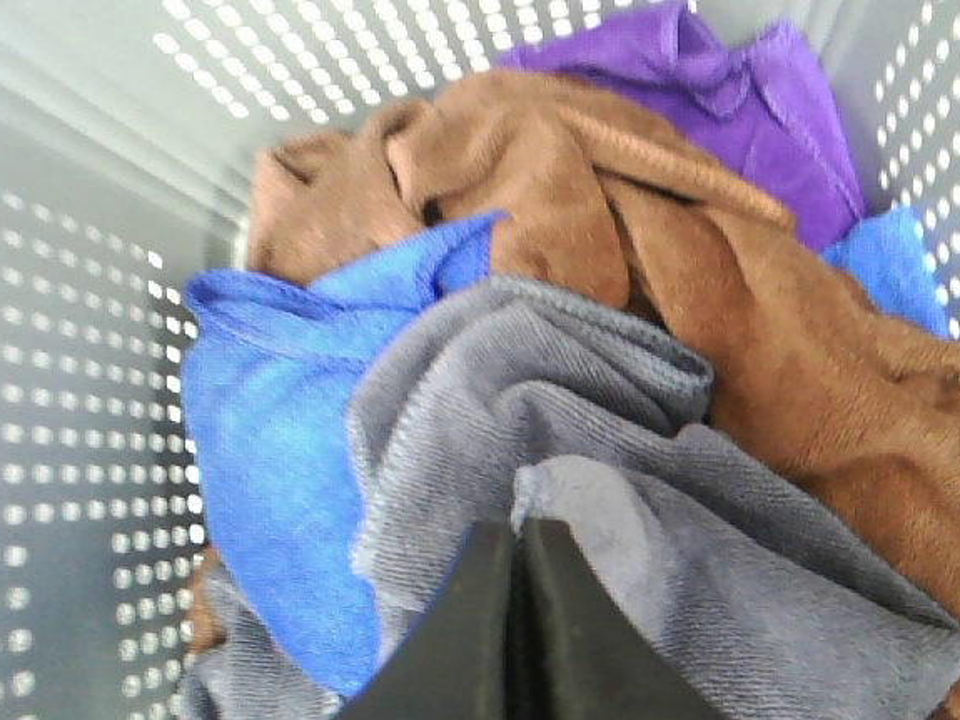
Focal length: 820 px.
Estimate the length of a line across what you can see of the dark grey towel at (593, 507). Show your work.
Actual span ≈ 16.1 cm
Edges: (349, 433), (948, 615)
Apparent span = sqrt((948 - 349)^2 + (615 - 433)^2) = 626 px
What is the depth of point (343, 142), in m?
0.29
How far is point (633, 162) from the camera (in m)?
0.24
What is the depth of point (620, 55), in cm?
26.5
